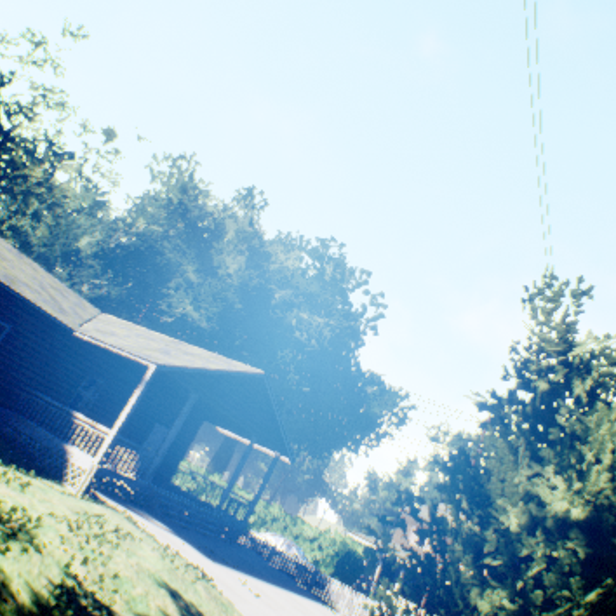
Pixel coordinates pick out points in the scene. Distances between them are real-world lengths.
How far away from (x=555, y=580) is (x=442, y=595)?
131 cm

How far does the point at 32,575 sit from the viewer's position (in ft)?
28.1

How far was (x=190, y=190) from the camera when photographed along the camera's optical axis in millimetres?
76176

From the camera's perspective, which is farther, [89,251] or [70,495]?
[89,251]

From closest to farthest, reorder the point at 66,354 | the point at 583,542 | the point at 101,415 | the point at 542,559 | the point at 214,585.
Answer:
the point at 542,559, the point at 583,542, the point at 214,585, the point at 66,354, the point at 101,415

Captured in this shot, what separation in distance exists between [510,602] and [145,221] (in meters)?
71.9

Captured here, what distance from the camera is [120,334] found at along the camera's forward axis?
2228cm

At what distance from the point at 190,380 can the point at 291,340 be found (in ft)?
163

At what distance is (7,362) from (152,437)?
858 cm

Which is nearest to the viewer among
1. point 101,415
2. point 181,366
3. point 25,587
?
point 25,587

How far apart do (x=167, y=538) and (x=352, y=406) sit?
6069cm

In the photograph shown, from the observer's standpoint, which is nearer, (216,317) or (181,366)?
(181,366)

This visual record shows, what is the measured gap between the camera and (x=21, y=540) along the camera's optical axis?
9168 millimetres

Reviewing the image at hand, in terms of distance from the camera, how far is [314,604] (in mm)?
20980

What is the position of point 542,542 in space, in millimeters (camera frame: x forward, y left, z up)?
(5110, -2157, -2151)

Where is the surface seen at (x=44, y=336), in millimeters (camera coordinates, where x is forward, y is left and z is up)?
(20646, 9610, -1049)

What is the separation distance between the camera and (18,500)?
11.2 m

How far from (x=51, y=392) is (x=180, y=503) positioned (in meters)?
6.45

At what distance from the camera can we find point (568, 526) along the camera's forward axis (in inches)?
210

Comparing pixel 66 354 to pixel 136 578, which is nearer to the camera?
pixel 136 578

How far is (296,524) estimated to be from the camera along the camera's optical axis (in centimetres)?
4379

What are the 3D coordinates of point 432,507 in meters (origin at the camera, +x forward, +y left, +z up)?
(5.86, -1.31, -2.09)

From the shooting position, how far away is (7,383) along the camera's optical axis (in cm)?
1992
